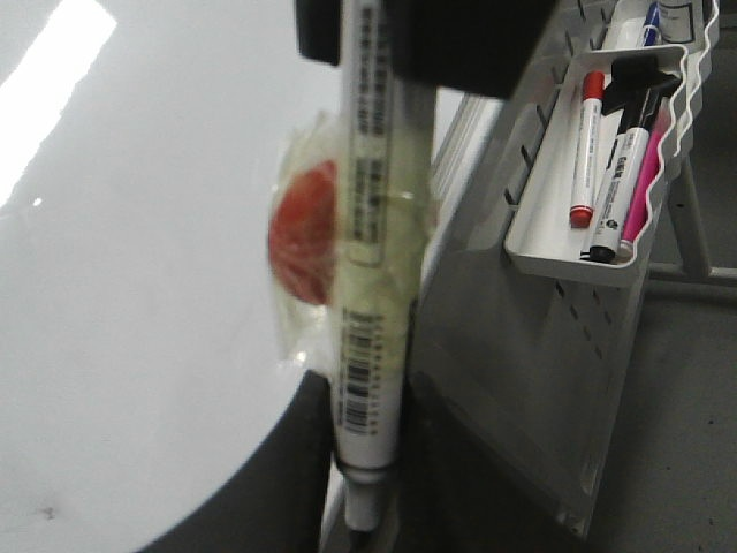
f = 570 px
Input: Looking at this photo, is pixel (684,210) farther from the camera than pixel (232,423)? Answer yes or no.
Output: Yes
Input: Find the depth of pixel (331,222). Give it in m. Tell me briefly.
Output: About 0.089 m from the camera.
Input: does pixel (647,453) exceed 0.7 m in distance from the camera
Answer yes or no.
Output: Yes
Input: Estimate the distance from the camera to pixel (142,112). Give it in m. Tell me briefly.
Output: About 0.227 m from the camera.
Input: camera to pixel (607,163) longer than camera to pixel (118,204)? Answer yes or no.
Output: Yes
